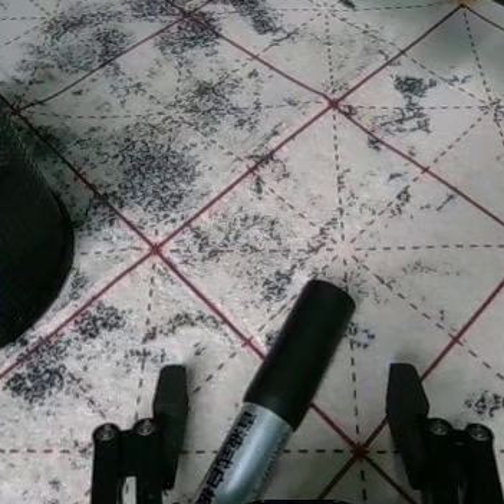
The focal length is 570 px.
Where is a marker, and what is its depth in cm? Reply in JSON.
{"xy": [287, 378], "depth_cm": 17.3}
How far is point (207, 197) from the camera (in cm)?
22.8
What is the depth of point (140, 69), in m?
0.27
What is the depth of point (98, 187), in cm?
23.3
